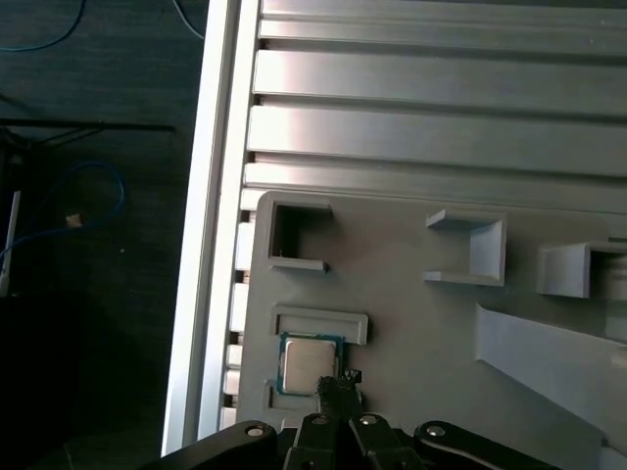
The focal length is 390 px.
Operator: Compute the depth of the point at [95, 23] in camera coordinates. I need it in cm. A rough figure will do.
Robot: 120 cm
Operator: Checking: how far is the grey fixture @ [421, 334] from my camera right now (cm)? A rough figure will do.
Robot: 24 cm
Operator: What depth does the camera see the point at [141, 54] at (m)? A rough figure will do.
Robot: 1.18 m
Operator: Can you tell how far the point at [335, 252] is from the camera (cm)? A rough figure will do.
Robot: 24 cm
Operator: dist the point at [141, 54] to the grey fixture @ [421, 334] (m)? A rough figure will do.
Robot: 1.28 m
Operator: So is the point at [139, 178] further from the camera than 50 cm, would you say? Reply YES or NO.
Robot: YES
